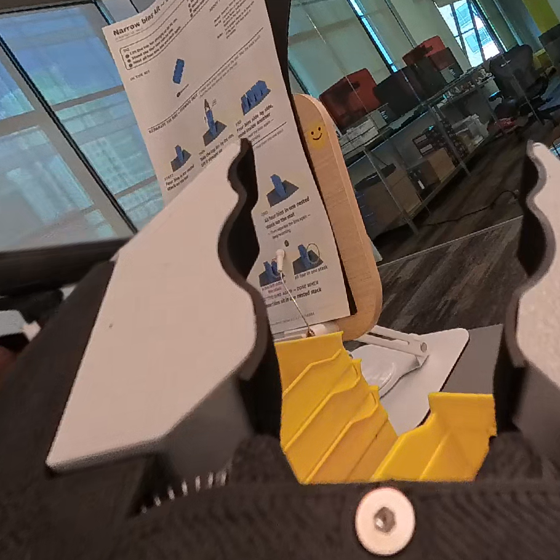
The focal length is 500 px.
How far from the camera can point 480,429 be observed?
31.5 centimetres

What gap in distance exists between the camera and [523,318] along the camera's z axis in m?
0.073

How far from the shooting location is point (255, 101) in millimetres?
495

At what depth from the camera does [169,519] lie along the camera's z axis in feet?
0.198

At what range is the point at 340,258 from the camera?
44.8 cm

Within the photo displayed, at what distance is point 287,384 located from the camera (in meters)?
0.415
